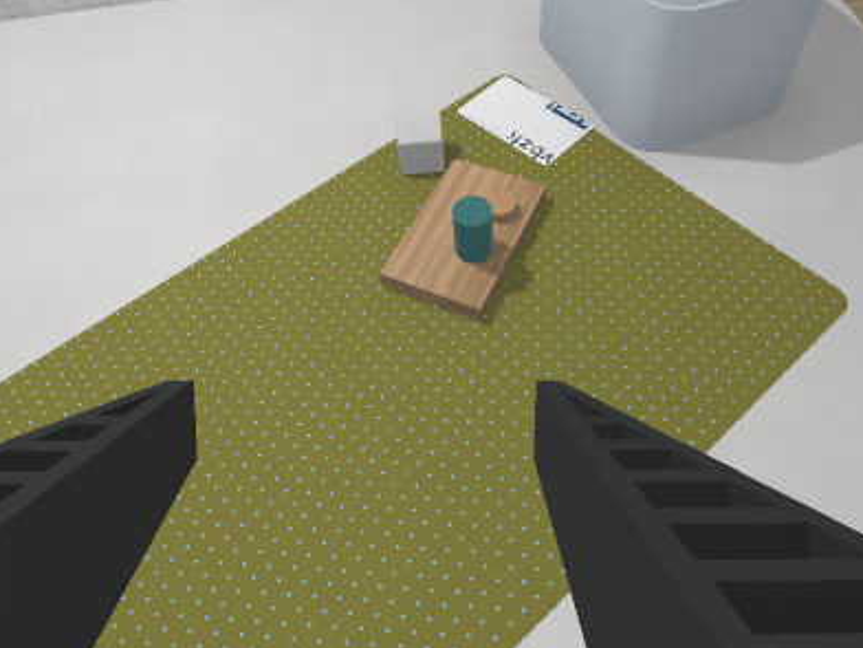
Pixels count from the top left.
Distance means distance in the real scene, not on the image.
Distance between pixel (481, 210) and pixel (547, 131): 13.1cm
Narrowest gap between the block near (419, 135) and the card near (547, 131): 2.9cm
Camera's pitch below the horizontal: 57 degrees
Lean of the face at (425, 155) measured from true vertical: 0 degrees
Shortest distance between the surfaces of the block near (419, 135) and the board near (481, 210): 0.6cm
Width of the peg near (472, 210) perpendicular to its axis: 2.3cm
